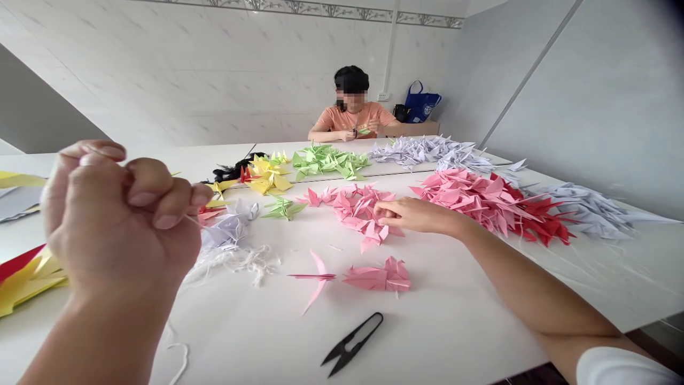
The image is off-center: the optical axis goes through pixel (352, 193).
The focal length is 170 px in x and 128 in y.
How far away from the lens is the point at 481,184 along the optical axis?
1.387ft

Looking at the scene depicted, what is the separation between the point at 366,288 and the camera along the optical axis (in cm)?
27.9

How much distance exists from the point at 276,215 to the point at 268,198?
0.119 metres

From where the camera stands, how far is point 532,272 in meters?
0.213

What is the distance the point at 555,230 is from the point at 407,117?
195.4 centimetres

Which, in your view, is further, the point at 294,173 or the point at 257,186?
the point at 294,173

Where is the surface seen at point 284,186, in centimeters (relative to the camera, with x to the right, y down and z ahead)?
(-22.8, -2.9, 56.4)

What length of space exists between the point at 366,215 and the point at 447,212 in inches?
8.84

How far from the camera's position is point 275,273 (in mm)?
313

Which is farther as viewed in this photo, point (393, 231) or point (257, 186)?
point (257, 186)

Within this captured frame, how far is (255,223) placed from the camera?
43.5 cm

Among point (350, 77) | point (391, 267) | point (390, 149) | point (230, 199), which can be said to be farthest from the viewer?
point (350, 77)

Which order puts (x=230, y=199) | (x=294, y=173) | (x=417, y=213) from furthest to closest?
1. (x=294, y=173)
2. (x=230, y=199)
3. (x=417, y=213)

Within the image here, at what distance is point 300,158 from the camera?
2.330ft

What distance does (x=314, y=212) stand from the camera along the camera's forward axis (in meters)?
0.465

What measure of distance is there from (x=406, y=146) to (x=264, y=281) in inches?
33.62

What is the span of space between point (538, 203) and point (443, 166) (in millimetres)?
343

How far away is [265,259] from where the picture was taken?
0.339 meters

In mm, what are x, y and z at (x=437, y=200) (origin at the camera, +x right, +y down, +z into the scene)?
(208, 24, 417)

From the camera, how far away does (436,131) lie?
2.145 meters

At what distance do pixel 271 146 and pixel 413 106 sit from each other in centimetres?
169.2

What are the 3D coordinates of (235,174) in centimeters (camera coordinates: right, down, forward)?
(-43.4, -9.0, 62.7)

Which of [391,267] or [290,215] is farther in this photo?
[290,215]
